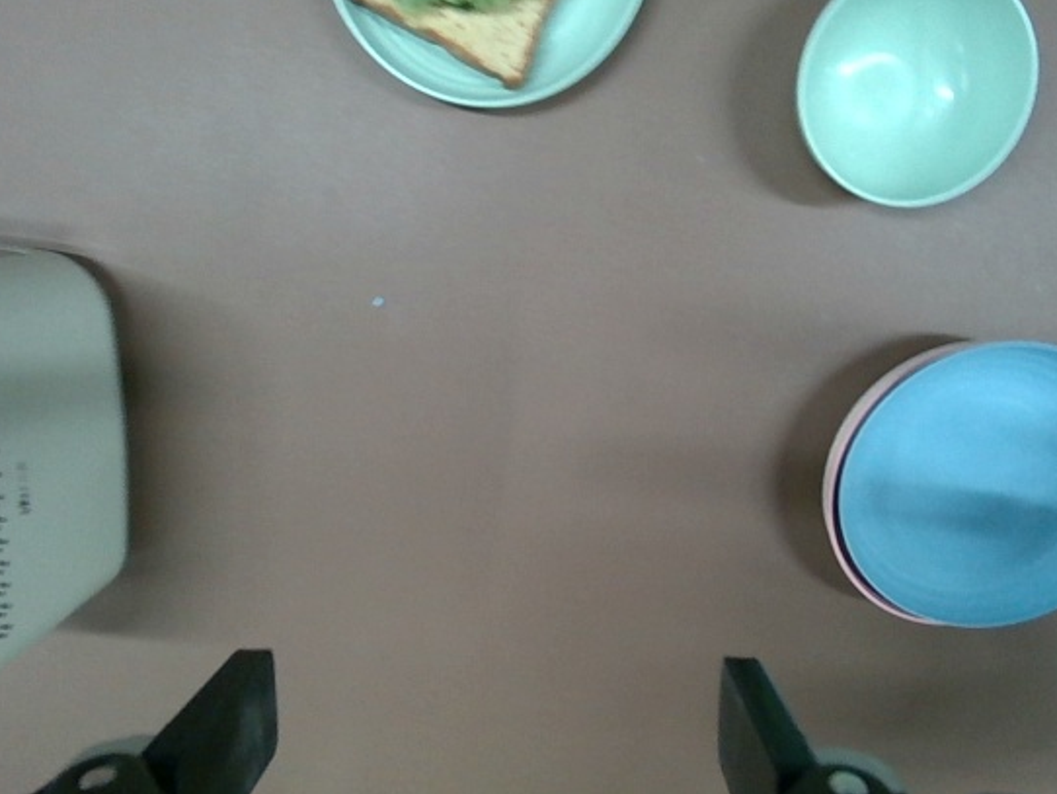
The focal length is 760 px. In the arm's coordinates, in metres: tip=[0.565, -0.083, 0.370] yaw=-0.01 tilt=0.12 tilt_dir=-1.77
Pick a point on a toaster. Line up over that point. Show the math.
Toaster: at (24, 463)
Going straight down, the gripper lands at: (543, 393)
Offset right in the picture ~ -0.291 m
Offset up in the picture ~ -0.015 m
Picture right, in the arm's axes = (cos(yaw), sin(yaw)) = (cos(-0.01), sin(-0.01)) = (1.000, -0.010)
Picture up, in the arm's axes = (-sin(yaw), cos(yaw)) = (0.010, 1.000)
Move = offset right * picture right + offset up * picture up = -0.291 * (1.000, -0.010) + (-0.015) * (0.010, 1.000) = (-0.291, -0.012) m
New position = tip + move = (0.565, -0.083) + (-0.291, -0.012) = (0.274, -0.095) m
Length of the move = sqrt((-0.291)**2 + (-0.012)**2) = 0.291 m
Lined up to begin with (within 0.02 m)? 0.291 >= 0.02, so no
